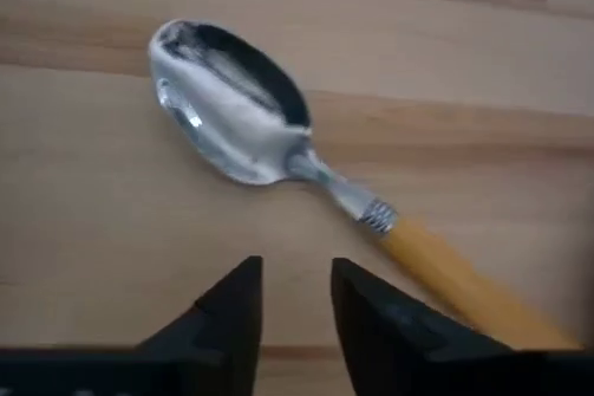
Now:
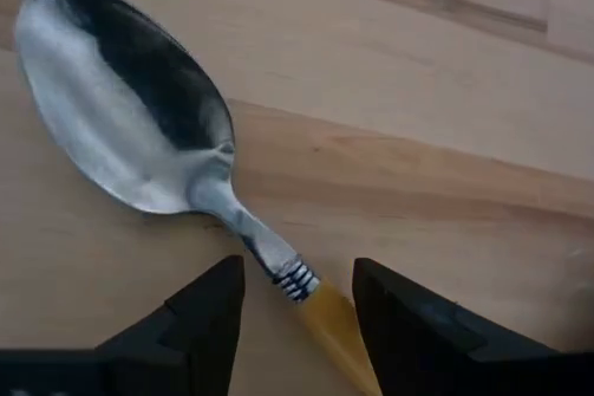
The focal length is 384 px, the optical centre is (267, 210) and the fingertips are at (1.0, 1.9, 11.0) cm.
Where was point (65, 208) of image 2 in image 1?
[187, 186]
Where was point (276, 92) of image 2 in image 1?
[336, 79]
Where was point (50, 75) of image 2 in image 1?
[178, 90]
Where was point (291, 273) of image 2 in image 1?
[374, 213]
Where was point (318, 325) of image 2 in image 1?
[399, 248]
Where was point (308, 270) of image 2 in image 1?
[388, 208]
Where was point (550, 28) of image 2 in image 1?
out of view
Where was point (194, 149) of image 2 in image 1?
[286, 133]
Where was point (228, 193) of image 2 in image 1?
[313, 160]
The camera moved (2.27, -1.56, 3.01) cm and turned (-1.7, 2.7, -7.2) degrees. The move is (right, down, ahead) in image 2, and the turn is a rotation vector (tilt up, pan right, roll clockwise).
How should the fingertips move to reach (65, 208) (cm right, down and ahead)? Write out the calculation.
Same point in image 1: (187, 186)
Lens distortion: small
With the camera's turn undone = (187, 186) rotated by (1.7, -2.7, 7.2) degrees = (172, 163)
Disparity in x = 172 - 65 = 107 px
Pixels from centre = 172 - 267 = -95 px
Depth = (focal length * move right - pixels from centre * move ahead) / disparity = (384 * 2.27 - (-95) * 3.01) / 107 = (871.68 - (-285.95)) / 107 = 1157.63 / 107 = 10.8 cm
Right of the camera = (x - centre x) * depth / focal length = (65 - 267) * 10.8 / 384 = -5.7 cm
Down from the camera = (y - centre y) * depth / focal length = (208 - 210) * 10.8 / 384 = -0.1 cm
From the fingertips = (right, down, depth) - fingertips = (-5.7, -0.1, 10.8) - (1.0, 1.9, 11.0) = (-6.7, -2.0, -0.2) cm
Between the fingers? no
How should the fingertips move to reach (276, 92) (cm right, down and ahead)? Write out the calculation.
Same point in image 1: (336, 79)
Lens distortion: small
With the camera's turn undone = (336, 79) rotated by (1.7, -2.7, 7.2) degrees = (335, 76)
Disparity in x = 335 - 276 = 59 px
Pixels from centre = 335 - 267 = 68 px
Depth = (focal length * move right - pixels from centre * move ahead) / disparity = (384 * 2.27 - 68 * 3.01) / 59 = (871.68 - 204.68) / 59 = 667 / 59 = 11.3 cm
Right of the camera = (x - centre x) * depth / focal length = (276 - 267) * 11.3 / 384 = 0.3 cm
Down from the camera = (y - centre y) * depth / focal length = (92 - 210) * 11.3 / 384 = -3.5 cm
From the fingertips = (right, down, depth) - fingertips = (0.3, -3.5, 11.3) - (1.0, 1.9, 11.0) = (-0.7, -5.4, 0.3) cm
Between the fingers? no
